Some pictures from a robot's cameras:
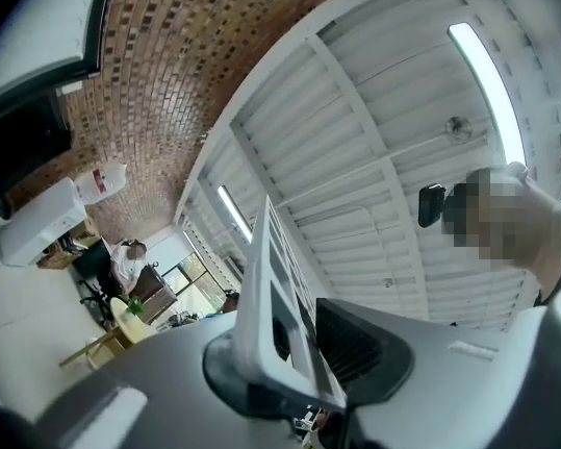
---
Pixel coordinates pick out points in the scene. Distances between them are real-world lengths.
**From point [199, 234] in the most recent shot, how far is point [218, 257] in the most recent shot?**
The segment joining point [199, 234] in the most recent shot and point [218, 257] in the most recent shot has a length of 0.89 m.

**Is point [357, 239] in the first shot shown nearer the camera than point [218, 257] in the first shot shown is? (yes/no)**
Yes.

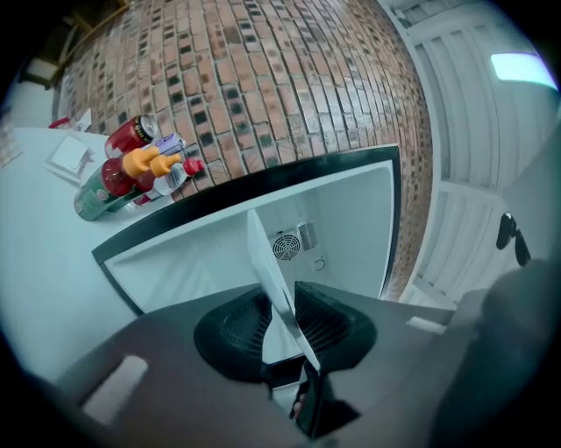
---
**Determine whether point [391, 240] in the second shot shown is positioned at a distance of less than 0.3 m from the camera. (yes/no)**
Yes.

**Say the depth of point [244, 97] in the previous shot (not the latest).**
The depth of point [244, 97] in the previous shot (not the latest) is 1.50 m.

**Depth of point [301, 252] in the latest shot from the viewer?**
From where the picture was taken, point [301, 252] in the latest shot is about 0.40 m away.

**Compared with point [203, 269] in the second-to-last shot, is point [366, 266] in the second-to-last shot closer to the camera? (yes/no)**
Yes.

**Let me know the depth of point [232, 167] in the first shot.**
The distance between the lens and point [232, 167] in the first shot is 2.65 m.

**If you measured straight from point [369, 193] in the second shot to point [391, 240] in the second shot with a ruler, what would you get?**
The straight-line distance between point [369, 193] in the second shot and point [391, 240] in the second shot is 0.09 m.

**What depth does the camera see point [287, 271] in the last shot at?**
Point [287, 271] in the last shot appears at a camera distance of 0.40 m.

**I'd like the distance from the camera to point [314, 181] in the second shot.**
Point [314, 181] in the second shot has a depth from the camera of 0.12 m.

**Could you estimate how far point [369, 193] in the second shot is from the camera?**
The distance from the camera to point [369, 193] in the second shot is 0.19 m.

